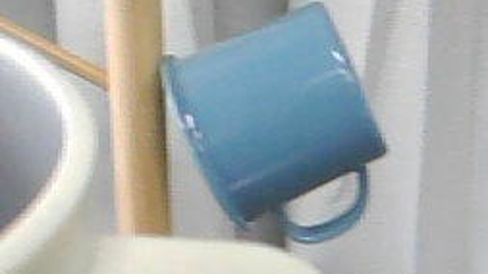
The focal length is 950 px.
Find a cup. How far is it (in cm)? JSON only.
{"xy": [272, 107], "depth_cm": 34.7}
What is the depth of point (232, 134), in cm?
34.5
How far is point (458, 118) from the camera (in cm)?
51.1
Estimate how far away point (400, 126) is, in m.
0.509
